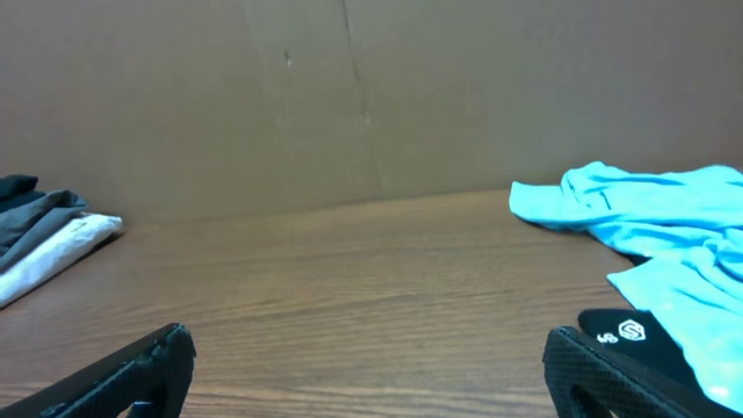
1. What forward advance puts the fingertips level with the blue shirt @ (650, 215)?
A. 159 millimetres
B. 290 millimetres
B
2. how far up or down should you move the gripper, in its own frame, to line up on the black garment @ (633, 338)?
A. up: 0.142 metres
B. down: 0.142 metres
B
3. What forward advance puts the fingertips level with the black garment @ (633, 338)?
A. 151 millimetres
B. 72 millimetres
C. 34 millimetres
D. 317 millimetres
A
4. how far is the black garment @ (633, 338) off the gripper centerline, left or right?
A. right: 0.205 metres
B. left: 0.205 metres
A
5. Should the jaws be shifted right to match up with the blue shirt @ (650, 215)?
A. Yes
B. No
A
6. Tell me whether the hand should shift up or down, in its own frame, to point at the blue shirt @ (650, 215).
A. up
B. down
B
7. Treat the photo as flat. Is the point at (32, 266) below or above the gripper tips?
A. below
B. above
B
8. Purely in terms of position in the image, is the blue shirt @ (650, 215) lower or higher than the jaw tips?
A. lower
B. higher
B
